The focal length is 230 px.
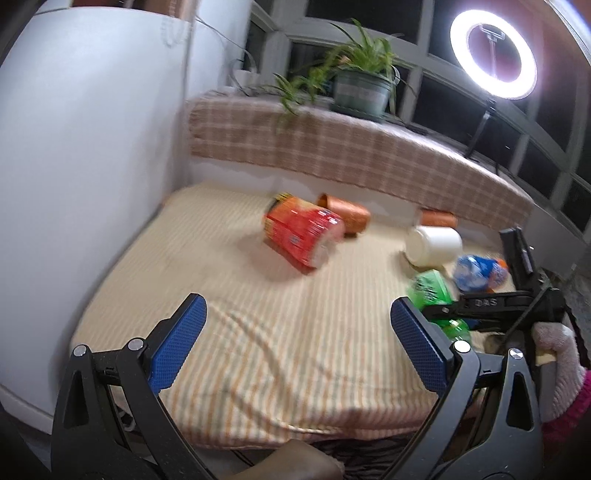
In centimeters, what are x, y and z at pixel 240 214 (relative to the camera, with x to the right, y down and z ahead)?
(-10.4, -3.6, 41.6)

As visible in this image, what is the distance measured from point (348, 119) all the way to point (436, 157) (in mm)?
202

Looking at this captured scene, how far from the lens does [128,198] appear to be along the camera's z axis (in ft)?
1.110

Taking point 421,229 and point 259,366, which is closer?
point 259,366

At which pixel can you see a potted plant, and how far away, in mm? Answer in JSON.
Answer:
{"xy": [361, 89], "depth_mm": 426}

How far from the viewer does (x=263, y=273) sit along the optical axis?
0.310 metres

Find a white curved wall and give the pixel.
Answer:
[81,155]

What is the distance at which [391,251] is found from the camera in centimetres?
39.8

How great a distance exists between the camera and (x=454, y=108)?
886 mm

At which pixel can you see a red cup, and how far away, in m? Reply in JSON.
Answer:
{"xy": [298, 233], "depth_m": 0.300}

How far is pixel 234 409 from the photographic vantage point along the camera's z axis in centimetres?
15.9

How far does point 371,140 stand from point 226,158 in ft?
1.016

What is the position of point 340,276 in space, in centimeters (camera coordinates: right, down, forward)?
(6.6, 6.3, 33.0)

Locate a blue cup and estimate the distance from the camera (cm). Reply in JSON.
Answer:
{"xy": [478, 271], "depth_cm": 29.8}

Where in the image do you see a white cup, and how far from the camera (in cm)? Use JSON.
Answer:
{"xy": [434, 245], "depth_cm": 33.2}

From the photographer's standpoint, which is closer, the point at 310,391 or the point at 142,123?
the point at 310,391

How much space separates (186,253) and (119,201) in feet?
0.578

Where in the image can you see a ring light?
(495, 54)

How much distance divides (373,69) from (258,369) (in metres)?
0.594

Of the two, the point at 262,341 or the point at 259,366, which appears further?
the point at 262,341

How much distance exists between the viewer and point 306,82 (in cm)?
33.8

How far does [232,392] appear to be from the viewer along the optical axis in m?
0.173

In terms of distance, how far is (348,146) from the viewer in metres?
0.416
